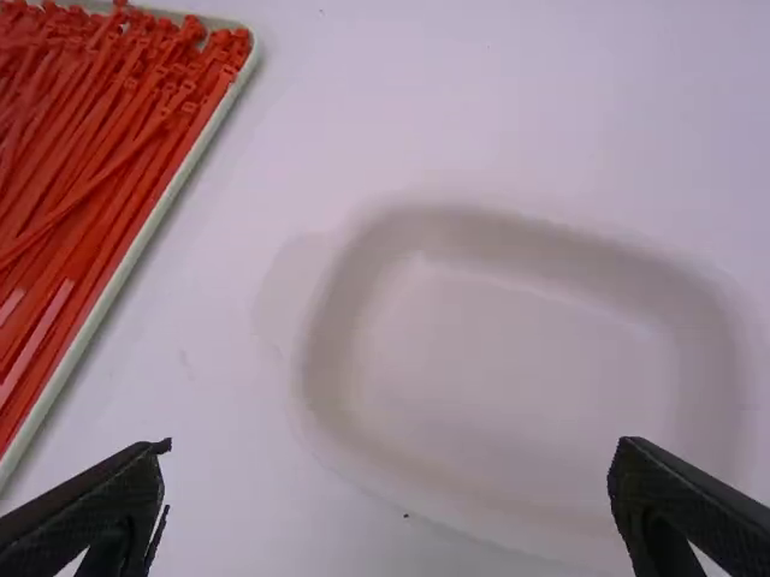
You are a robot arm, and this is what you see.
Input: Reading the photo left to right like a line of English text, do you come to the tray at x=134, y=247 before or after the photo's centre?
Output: before
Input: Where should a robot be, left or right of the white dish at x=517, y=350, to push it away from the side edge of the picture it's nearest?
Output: right
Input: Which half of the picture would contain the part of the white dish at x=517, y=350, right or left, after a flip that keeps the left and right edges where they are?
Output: right
